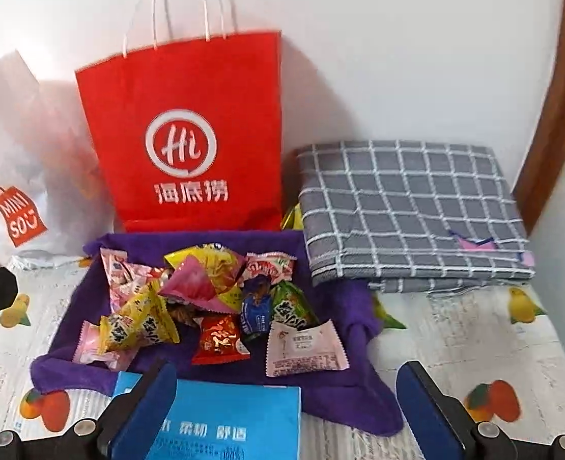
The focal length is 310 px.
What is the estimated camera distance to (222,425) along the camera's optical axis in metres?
0.187

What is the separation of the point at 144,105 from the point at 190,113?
5.3 cm

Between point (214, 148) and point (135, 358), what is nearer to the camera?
point (135, 358)

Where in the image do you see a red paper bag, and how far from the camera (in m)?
(189, 135), 0.328 m

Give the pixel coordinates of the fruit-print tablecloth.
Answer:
[459,339]

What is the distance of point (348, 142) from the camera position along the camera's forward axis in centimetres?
45.9

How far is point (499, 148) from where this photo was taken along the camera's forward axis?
1.477ft

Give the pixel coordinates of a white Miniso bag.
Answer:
(10, 161)

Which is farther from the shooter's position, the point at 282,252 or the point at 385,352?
the point at 282,252

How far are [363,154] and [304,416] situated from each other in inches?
14.17

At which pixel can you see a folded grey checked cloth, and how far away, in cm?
(407, 212), 39.4 cm

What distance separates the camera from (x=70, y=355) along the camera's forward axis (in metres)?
0.259

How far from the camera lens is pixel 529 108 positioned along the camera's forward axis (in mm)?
392

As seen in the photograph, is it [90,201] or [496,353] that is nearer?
[496,353]

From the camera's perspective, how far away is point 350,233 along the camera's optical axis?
0.359 m

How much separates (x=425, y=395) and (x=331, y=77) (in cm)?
41.7

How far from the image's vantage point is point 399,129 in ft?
1.467

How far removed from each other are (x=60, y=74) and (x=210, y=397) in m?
0.488

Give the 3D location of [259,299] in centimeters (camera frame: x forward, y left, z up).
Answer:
(29.4, 2.2, -6.6)

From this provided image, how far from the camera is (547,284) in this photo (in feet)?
1.426

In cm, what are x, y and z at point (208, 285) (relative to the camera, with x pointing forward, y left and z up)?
(30.8, 7.5, -5.5)
